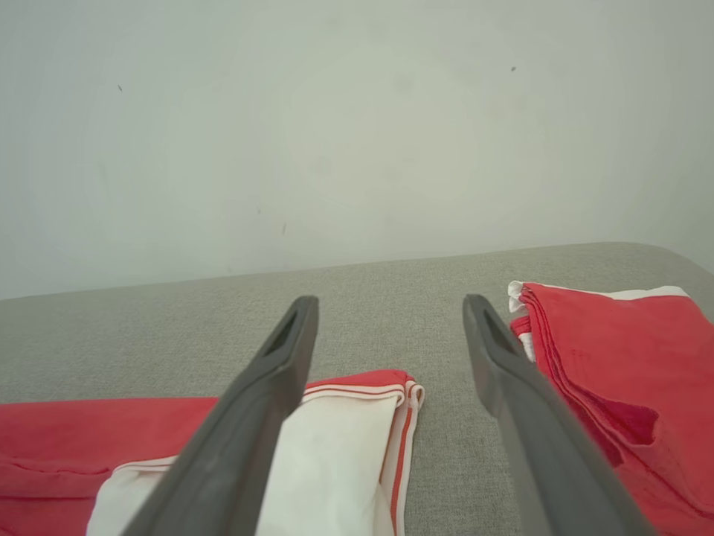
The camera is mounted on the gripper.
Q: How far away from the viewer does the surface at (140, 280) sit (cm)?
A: 70.1 centimetres
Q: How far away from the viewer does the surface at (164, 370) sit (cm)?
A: 31.4 centimetres
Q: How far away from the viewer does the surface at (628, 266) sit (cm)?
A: 36.6 centimetres
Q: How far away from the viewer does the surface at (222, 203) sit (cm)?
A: 61.3 centimetres
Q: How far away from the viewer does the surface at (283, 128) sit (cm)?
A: 54.5 centimetres
